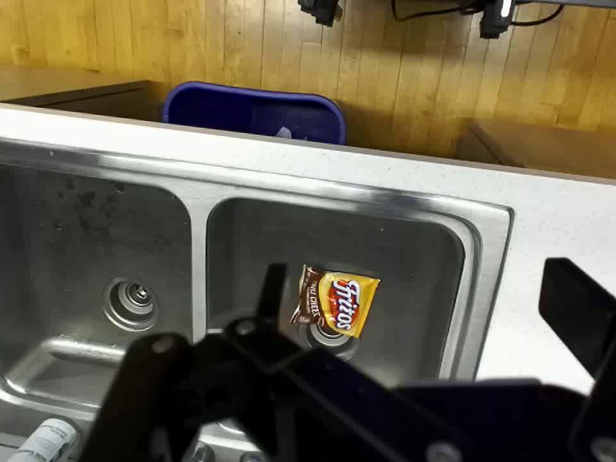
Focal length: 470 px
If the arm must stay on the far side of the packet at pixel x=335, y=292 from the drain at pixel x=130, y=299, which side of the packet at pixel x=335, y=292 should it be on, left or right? Right.
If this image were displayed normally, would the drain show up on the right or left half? Left.
